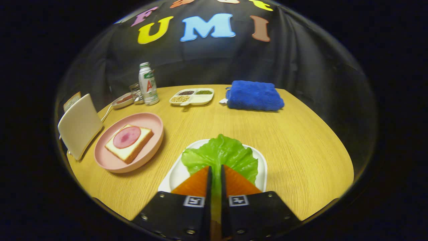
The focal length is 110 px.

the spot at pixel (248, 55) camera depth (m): 0.58
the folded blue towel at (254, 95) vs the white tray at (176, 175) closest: white tray
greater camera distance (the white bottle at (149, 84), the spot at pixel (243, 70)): spot at pixel (243, 70)
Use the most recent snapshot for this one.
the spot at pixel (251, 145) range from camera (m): 0.21
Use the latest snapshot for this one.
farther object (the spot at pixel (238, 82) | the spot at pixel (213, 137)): spot at pixel (238, 82)
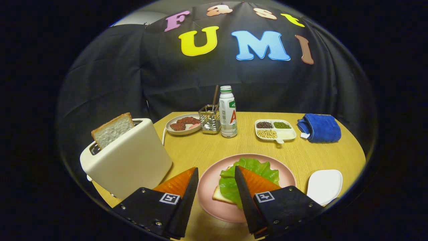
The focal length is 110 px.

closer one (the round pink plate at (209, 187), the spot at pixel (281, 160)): round pink plate at (209, 187)
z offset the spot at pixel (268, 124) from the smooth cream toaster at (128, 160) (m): 0.31
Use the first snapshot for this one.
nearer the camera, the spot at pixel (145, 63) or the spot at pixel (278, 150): spot at pixel (278, 150)
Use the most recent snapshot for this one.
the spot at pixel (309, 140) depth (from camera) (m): 0.30
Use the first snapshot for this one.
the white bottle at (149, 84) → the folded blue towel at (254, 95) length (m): 0.40
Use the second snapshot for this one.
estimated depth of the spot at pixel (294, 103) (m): 0.64
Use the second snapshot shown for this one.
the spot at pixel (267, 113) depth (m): 0.60
